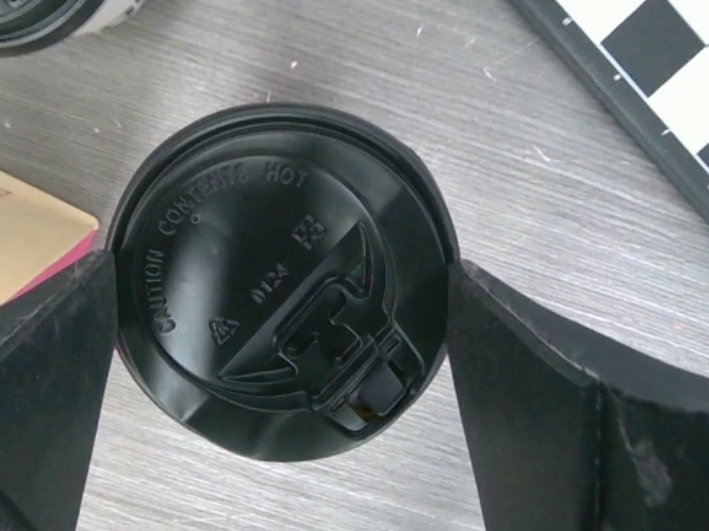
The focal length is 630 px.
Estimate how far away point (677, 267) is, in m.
0.325
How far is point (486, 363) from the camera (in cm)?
11.2
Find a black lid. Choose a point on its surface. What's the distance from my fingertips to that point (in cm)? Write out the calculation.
Where the fingertips would meet: at (281, 267), depth ~ 14.9 cm
Black lid: at (282, 234), depth ~ 14.4 cm
Forward = object depth - fingertip depth = 14.4 - 14.9 = -0.5 cm
Right of the fingertips ~ 0.0 cm
Down from the fingertips ~ -0.8 cm
Straight-line distance = sqrt(forward**2 + right**2 + down**2) = sqrt((-0.5)**2 + 0.0**2 + (-0.8)**2) = 0.9 cm
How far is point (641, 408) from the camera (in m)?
0.063
